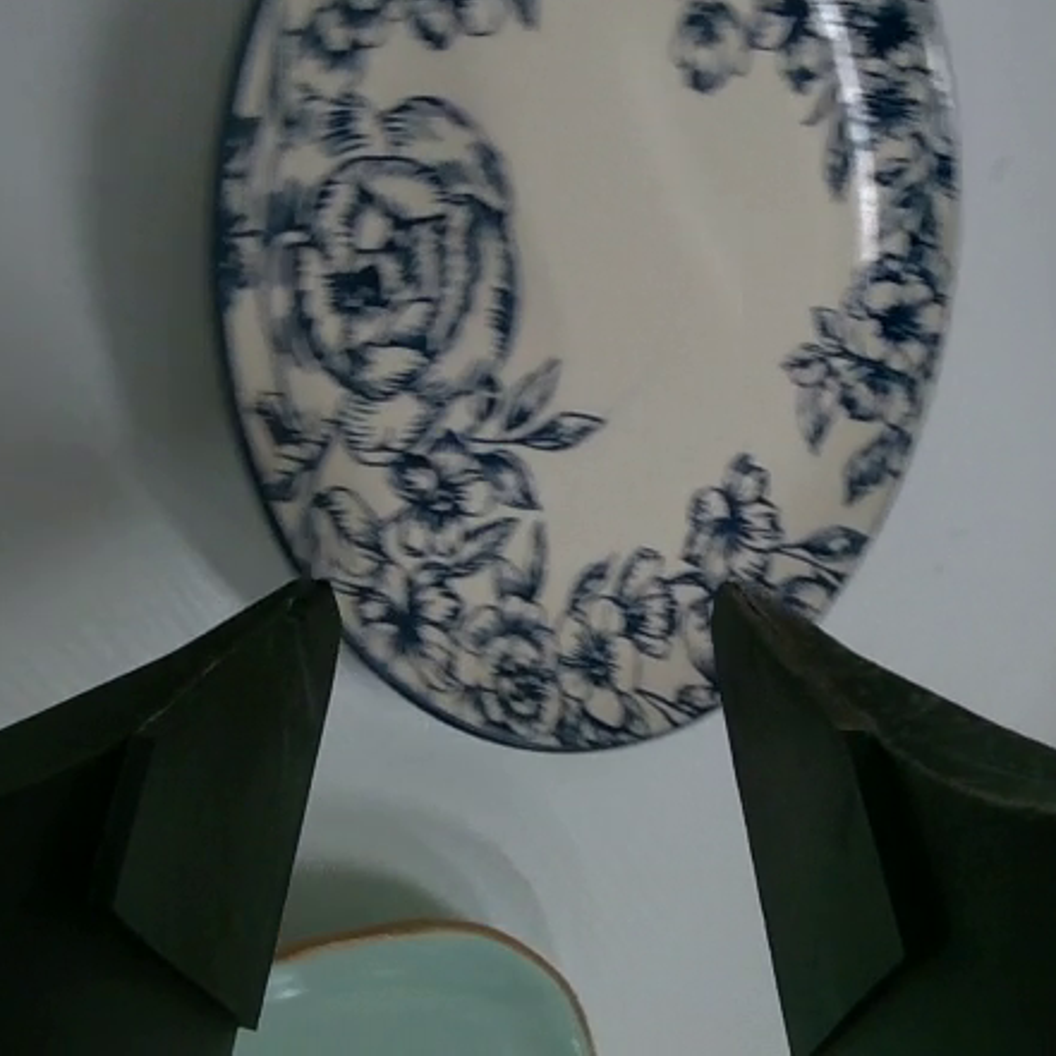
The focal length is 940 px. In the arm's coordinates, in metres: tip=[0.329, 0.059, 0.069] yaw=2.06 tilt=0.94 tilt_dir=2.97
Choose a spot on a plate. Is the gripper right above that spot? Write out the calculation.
Plate: pixel (585, 183)
Where the gripper would land: (384, 546)
Offset right in the picture ≈ 0.053 m
Offset up in the picture ≈ 0.072 m
Picture right, in the arm's axes = (cos(yaw), sin(yaw)) = (cos(2.06), sin(2.06)) = (-0.470, 0.883)
Picture up, in the arm's axes = (-sin(yaw), cos(yaw)) = (-0.883, -0.470)
Move = offset right × picture right + offset up × picture up = 0.053 × (-0.470, 0.883) + 0.072 × (-0.883, -0.470) = (-0.088, 0.013) m
Goal = tip + move = (0.329, 0.059) + (-0.088, 0.013) = (0.241, 0.072) m
Length of the move = √((-0.088)² + 0.013²) = 0.089 m
Lined up (within 0.02 m)? 0.089 ≥ 0.02, so no
